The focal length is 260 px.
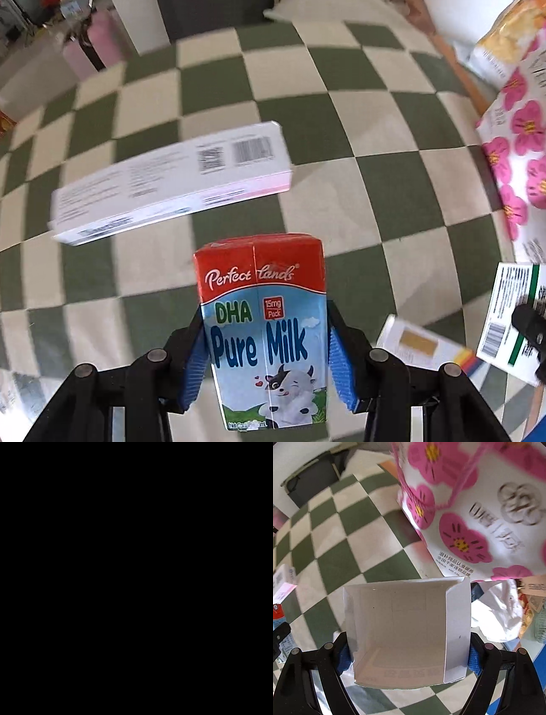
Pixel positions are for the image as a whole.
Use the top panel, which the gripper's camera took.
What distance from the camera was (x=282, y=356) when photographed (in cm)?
9.5

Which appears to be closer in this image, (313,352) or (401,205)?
(313,352)

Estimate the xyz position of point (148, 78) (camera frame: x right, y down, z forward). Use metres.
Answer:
(-0.193, -0.230, 0.330)

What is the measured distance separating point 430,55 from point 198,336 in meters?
0.571

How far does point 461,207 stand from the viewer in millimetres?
275

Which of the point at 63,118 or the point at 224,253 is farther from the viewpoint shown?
the point at 63,118

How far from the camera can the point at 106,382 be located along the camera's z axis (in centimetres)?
6.0

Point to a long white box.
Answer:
(176, 184)

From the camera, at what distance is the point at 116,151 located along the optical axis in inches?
11.61

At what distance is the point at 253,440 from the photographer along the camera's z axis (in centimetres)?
20.7

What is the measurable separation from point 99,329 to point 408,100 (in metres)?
0.519

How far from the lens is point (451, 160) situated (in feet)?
0.963

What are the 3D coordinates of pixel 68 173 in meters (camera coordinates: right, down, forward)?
(-0.302, -0.076, 0.290)

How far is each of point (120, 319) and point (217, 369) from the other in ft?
0.712

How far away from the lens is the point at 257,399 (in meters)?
0.092

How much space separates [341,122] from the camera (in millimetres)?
303

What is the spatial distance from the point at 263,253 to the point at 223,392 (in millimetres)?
64

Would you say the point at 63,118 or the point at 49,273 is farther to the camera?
the point at 63,118
